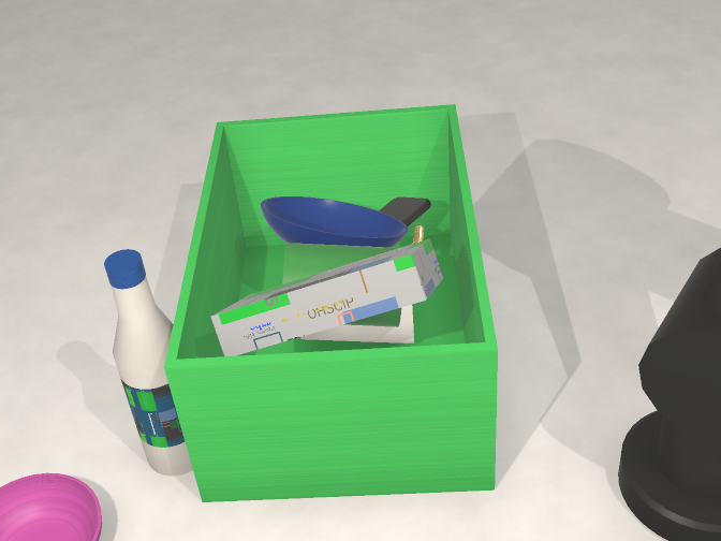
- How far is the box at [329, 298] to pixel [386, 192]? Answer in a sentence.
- The estimated distance from pixel [386, 192] to the box at [329, 298] is 371 millimetres.
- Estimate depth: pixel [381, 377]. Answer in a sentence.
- Measured from the camera, pixel [381, 377] is 752 millimetres away.
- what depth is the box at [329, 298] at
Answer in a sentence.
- The depth of the box at [329, 298] is 740 millimetres.
